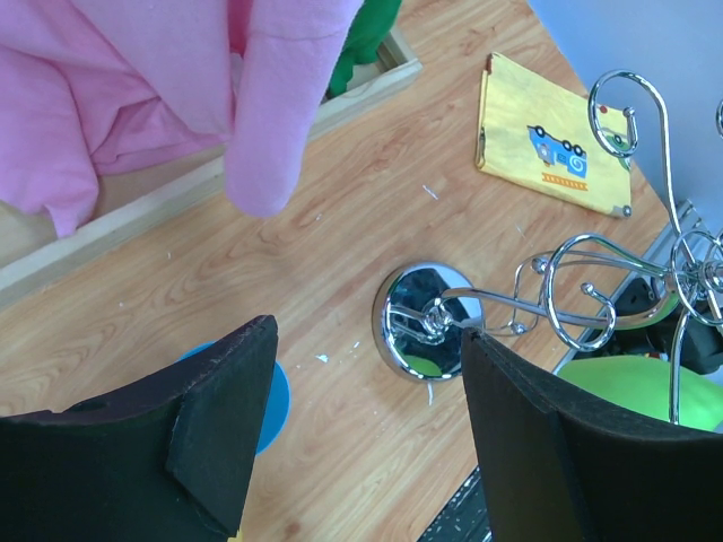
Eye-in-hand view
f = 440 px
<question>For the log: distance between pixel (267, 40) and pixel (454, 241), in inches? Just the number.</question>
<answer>16.3</answer>
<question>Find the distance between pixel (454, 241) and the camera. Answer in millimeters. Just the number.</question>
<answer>574</answer>
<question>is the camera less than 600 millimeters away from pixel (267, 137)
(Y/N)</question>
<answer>Y</answer>
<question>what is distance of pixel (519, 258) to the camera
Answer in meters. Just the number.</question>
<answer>0.610</answer>
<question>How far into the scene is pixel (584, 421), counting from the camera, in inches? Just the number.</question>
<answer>2.7</answer>
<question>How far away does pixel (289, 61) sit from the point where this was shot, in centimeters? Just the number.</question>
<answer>19.7</answer>
